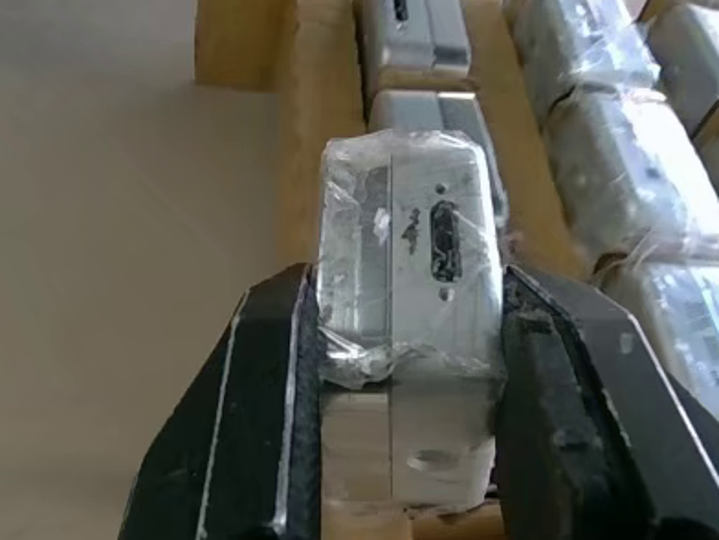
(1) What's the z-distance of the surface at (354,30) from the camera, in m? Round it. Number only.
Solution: 0.18
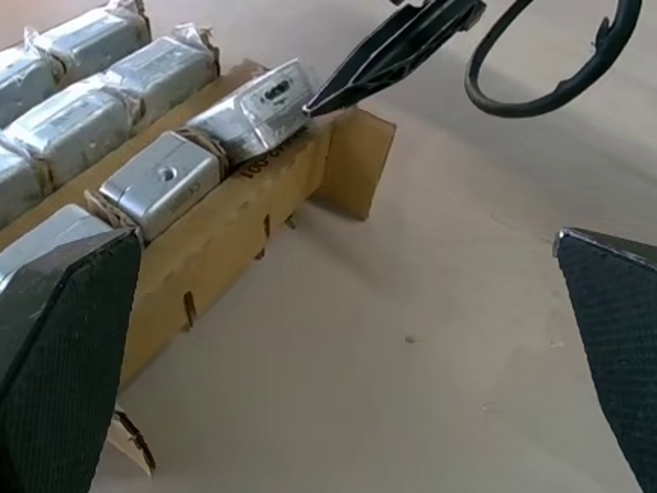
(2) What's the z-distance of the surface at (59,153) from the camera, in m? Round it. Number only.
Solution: 0.20
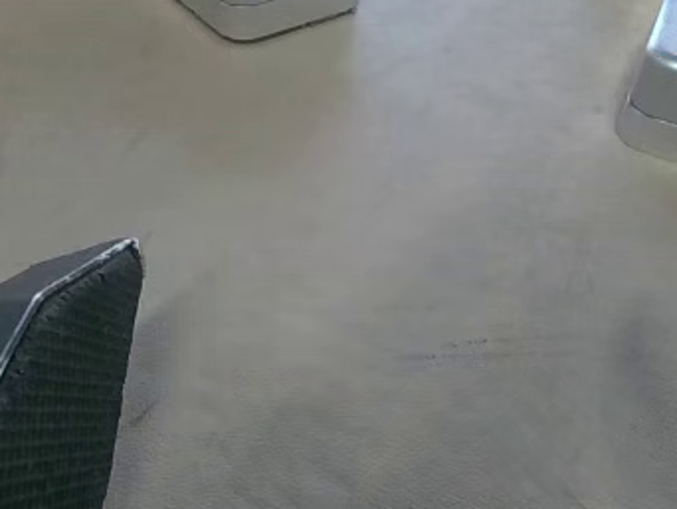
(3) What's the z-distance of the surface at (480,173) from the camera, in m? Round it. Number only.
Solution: 0.16
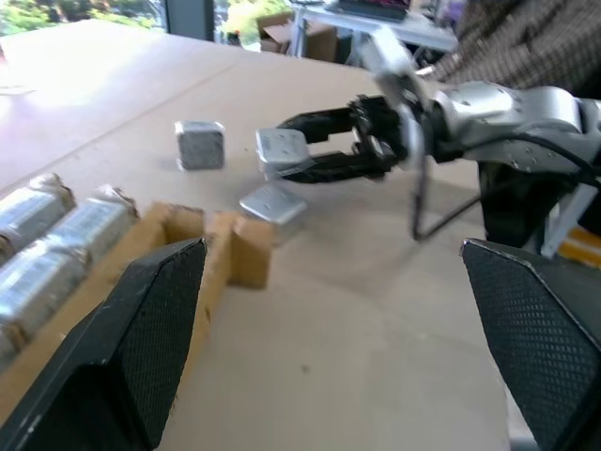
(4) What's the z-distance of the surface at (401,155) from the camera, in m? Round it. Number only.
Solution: 0.29
